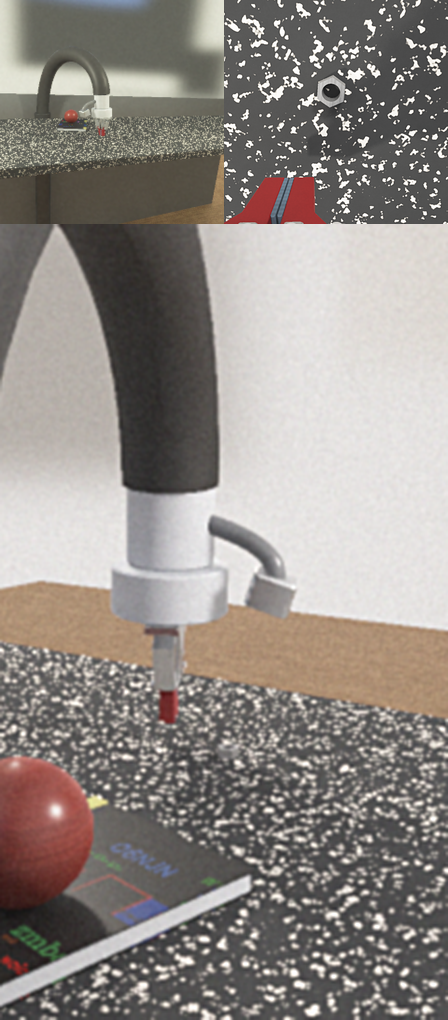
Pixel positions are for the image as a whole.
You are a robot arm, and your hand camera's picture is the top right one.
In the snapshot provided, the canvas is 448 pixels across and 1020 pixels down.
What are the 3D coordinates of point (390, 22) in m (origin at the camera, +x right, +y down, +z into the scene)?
(0.025, -0.041, 0.094)

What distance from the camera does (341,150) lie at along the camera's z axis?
0.12m

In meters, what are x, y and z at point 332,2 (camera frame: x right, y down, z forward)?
(-0.002, -0.049, 0.092)

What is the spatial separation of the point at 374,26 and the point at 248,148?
3.66 inches

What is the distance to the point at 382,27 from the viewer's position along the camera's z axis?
9.5 centimetres

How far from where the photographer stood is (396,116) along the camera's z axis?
0.355 ft

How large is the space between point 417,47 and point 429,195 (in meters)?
0.09

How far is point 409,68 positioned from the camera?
100 millimetres

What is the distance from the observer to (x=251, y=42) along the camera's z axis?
9.9 cm

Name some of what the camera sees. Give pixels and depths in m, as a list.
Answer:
- nut (328,99): 0.102 m

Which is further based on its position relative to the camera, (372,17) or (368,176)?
(368,176)

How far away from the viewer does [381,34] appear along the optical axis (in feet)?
0.31

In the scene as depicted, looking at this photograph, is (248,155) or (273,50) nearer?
(273,50)

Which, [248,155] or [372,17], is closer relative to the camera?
[372,17]

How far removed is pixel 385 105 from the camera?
4.19 inches

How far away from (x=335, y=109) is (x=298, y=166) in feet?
0.14

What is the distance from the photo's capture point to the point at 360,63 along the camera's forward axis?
10.0 centimetres
